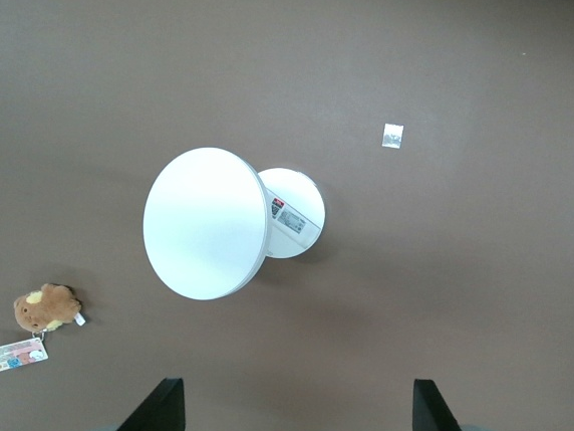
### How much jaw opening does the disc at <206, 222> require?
10.2 centimetres

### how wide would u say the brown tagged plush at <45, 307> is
5.7 centimetres

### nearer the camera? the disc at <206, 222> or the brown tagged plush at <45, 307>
The disc

